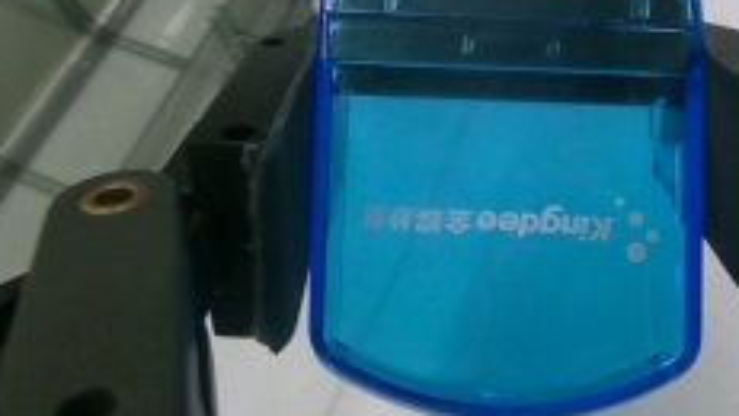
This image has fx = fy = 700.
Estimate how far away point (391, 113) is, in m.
0.084
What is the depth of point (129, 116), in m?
0.204
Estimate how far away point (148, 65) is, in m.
0.212
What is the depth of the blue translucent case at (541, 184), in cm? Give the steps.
Actual span ≈ 4.7 cm
Edge pixels: (314, 178), (701, 189)
Span in the image = √((701 − 314)² + (189 − 178)²) = 387 px
Distance = focal length × actual span / span in the image = 700 × 4.7 / 387 = 8.5 cm
